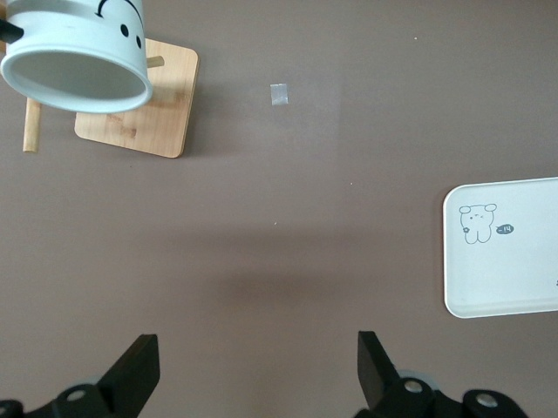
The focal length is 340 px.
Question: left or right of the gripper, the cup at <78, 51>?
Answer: left

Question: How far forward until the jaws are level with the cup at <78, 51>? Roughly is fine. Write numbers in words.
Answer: six centimetres

